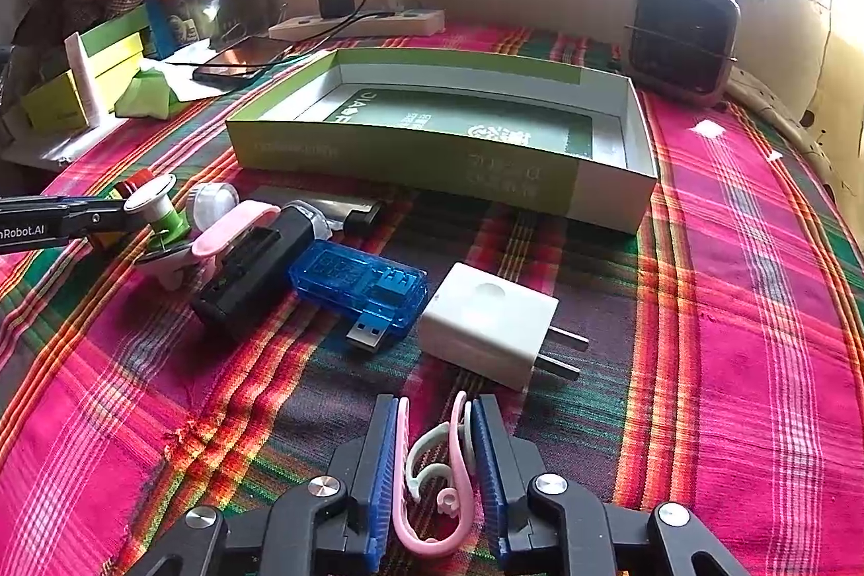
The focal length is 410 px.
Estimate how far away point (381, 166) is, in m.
0.204
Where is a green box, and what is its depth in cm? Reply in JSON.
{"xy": [552, 137], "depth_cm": 24.2}
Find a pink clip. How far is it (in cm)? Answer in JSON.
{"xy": [465, 493], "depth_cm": 10.3}
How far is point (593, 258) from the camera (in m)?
0.173
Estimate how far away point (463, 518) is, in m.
0.098
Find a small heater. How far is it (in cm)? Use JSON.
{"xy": [681, 36], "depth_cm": 26.8}
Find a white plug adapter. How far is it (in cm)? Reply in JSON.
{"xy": [483, 323], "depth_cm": 12.9}
